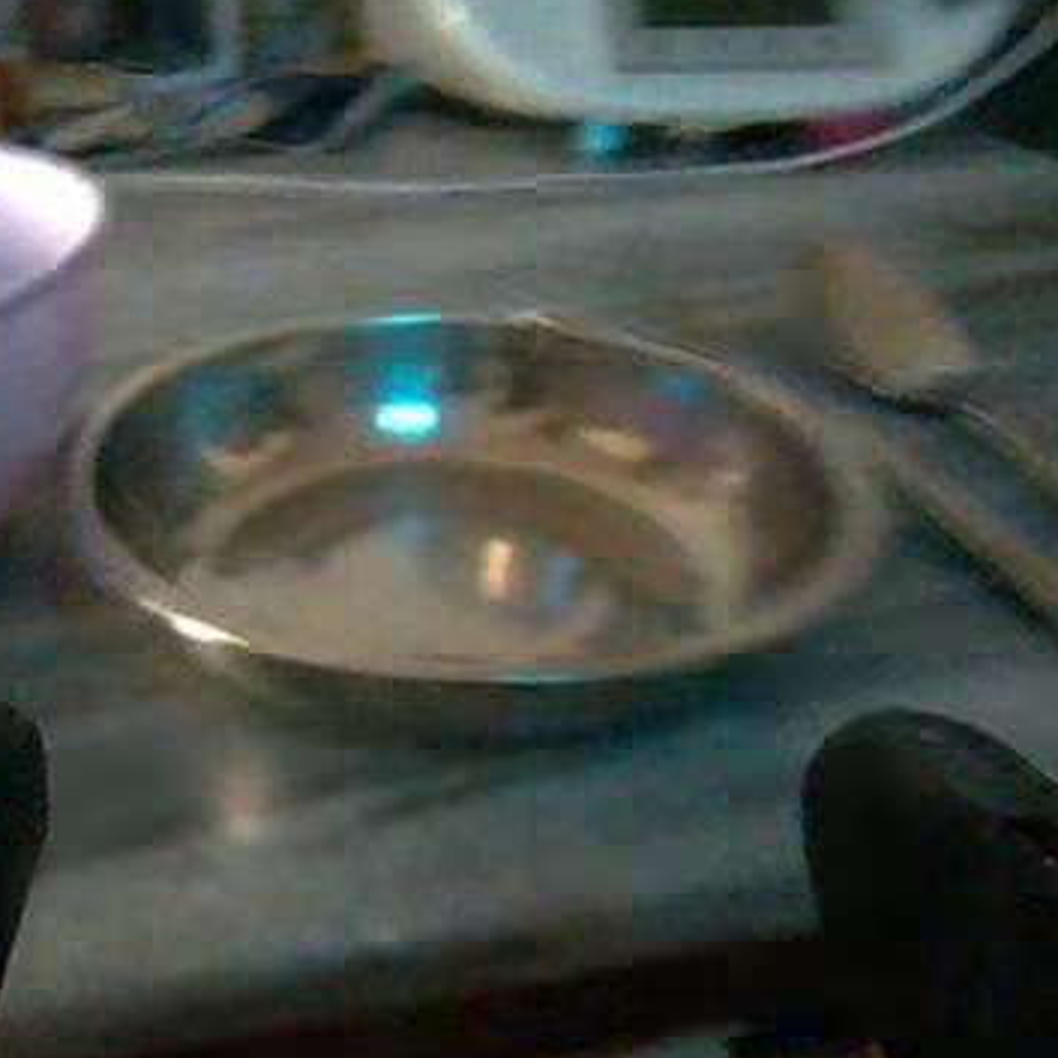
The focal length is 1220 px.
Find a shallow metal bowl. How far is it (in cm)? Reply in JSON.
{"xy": [442, 523], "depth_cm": 25.0}
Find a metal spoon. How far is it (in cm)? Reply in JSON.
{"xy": [900, 343], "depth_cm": 31.6}
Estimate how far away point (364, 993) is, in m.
0.174
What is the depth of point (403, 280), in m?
0.392
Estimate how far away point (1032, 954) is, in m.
0.071
